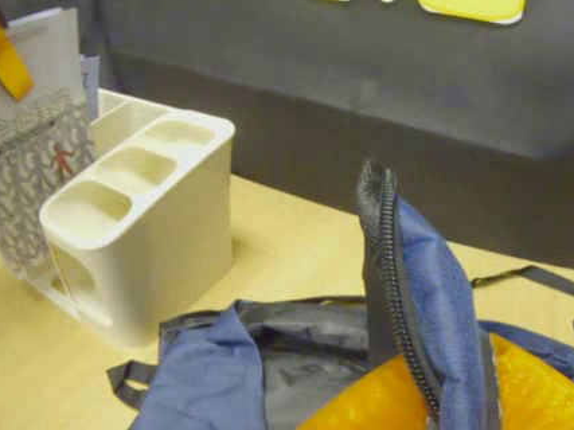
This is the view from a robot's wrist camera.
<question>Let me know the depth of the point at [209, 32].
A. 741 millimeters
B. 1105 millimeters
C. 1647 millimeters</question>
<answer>A</answer>
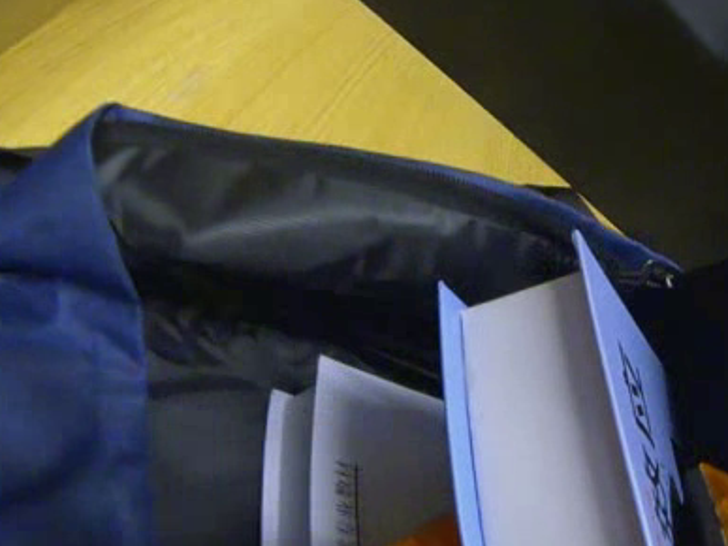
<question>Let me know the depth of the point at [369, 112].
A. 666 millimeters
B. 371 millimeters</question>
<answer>B</answer>
